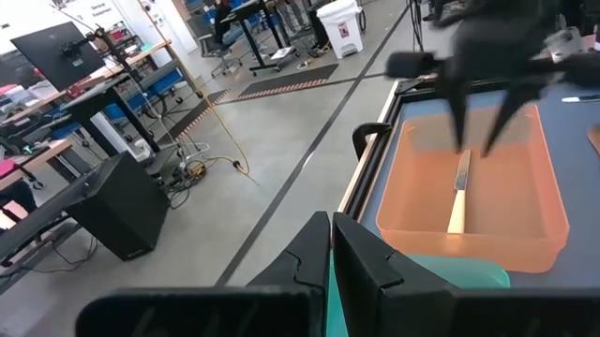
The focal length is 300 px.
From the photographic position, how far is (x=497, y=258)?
31.9 cm

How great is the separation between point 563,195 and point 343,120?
89.55 inches

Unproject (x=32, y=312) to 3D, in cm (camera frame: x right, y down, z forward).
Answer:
(-187.5, 97.8, 208.7)

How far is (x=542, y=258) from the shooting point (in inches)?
11.82

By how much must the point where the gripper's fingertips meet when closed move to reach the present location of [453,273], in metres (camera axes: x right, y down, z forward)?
(0.144, 0.086, 0.199)

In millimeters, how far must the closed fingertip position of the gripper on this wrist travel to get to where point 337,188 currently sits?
1853

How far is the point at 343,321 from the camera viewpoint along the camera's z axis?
0.352 meters

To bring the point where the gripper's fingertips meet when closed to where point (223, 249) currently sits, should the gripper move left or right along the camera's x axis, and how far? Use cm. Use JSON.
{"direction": "left", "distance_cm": 50.3}

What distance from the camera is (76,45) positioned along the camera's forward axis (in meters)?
2.486

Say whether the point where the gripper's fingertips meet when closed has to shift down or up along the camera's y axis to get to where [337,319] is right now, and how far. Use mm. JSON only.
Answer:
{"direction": "down", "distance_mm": 156}

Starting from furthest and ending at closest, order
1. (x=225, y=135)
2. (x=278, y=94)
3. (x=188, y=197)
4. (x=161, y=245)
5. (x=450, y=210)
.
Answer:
1. (x=278, y=94)
2. (x=225, y=135)
3. (x=188, y=197)
4. (x=161, y=245)
5. (x=450, y=210)

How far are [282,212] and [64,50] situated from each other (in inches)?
86.81

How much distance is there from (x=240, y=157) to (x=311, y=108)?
34.43 inches

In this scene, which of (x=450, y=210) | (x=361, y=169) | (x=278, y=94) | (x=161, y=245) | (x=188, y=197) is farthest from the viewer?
(x=278, y=94)

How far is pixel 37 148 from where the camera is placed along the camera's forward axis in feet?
7.096

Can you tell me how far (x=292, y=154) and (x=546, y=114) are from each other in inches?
80.71

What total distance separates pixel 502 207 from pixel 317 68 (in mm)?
3726

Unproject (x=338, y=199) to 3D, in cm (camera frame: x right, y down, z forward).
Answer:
(22.0, 17.4, 185.1)

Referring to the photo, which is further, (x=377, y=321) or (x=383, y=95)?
(x=383, y=95)

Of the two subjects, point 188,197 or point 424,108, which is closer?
point 424,108

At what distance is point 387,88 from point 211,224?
190.3 cm

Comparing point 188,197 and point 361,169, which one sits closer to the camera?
point 361,169

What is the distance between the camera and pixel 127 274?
6.681 ft

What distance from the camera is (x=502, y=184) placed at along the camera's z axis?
0.418m

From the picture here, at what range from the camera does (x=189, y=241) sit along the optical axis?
6.819 ft

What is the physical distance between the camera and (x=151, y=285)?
185.5cm

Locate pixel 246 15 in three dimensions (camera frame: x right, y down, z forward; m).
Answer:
(-0.765, -2.109, 4.078)
